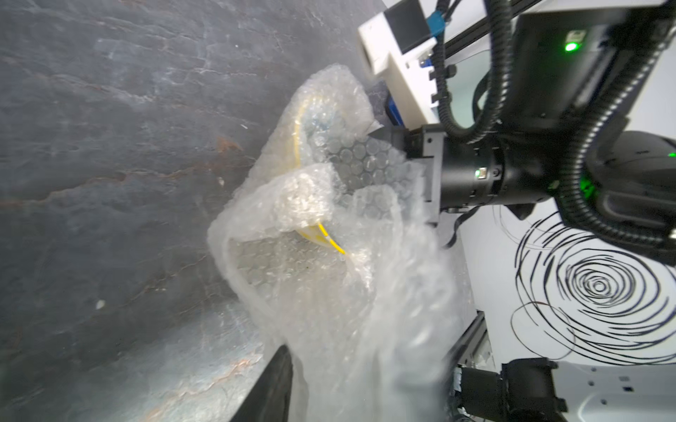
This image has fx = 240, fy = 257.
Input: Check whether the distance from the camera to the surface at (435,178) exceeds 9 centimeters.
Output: Yes.
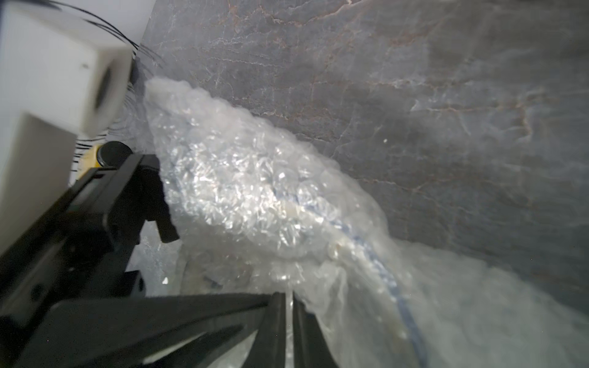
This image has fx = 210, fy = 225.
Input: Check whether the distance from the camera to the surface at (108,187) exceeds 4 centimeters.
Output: Yes.
